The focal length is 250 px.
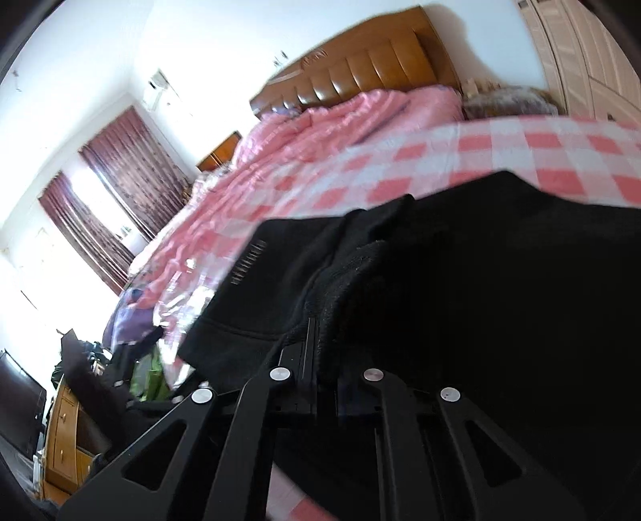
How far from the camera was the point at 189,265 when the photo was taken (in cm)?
55.2

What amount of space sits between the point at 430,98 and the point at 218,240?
3.751 feet

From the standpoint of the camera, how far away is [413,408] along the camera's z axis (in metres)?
0.058

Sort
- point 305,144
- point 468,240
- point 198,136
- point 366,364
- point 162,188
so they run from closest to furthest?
point 366,364, point 468,240, point 305,144, point 198,136, point 162,188

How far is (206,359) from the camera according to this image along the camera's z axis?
0.205 m

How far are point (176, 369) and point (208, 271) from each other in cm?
23.4

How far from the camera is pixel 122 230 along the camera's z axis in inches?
118.06

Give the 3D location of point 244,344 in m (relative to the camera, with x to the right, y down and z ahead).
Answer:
(-0.068, 0.069, 0.202)

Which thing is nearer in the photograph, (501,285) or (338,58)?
(501,285)

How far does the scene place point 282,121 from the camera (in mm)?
1533

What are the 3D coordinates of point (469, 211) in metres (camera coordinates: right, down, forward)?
(0.120, -0.044, 0.172)

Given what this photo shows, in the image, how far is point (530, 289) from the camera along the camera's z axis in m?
0.110

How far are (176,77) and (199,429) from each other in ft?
12.090

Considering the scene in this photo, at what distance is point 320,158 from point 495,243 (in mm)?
562

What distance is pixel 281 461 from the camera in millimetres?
134

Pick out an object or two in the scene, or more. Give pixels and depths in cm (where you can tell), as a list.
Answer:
- wooden dresser (64, 433)
- pants (461, 289): 14.2 cm

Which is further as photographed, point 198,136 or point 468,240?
point 198,136

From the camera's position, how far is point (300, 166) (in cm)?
62.5
